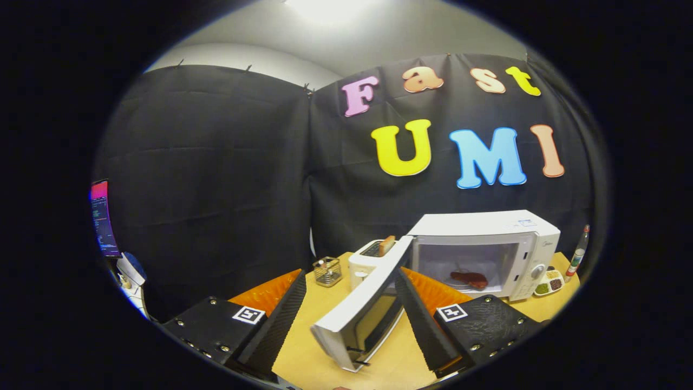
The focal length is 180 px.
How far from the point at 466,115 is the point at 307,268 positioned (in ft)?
4.347

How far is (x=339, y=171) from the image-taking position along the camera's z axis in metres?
0.983

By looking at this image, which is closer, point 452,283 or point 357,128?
point 452,283

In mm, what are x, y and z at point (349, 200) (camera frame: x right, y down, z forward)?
(-11, -12, 973)

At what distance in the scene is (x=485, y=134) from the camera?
58.2cm

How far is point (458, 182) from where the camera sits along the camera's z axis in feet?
2.251

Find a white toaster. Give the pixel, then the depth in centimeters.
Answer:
(368, 260), 44.6 centimeters

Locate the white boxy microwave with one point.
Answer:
(488, 244)

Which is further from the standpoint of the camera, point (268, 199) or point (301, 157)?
point (301, 157)

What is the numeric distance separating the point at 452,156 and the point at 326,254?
0.959 metres

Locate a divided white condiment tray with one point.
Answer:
[548,282]

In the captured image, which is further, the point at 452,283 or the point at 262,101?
the point at 262,101

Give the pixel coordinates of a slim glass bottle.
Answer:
[577, 254]

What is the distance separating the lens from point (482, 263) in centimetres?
42.6

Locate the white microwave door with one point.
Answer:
(363, 308)

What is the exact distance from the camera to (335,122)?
3.356 feet

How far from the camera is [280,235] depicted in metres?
0.896

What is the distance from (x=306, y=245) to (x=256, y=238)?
12.64 inches

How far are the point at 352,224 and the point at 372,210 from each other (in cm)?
15.6

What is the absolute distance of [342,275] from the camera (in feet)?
2.072

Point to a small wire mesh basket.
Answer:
[327,271]

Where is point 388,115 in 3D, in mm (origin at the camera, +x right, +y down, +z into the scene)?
(202, -544, 848)

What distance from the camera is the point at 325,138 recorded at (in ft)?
3.377
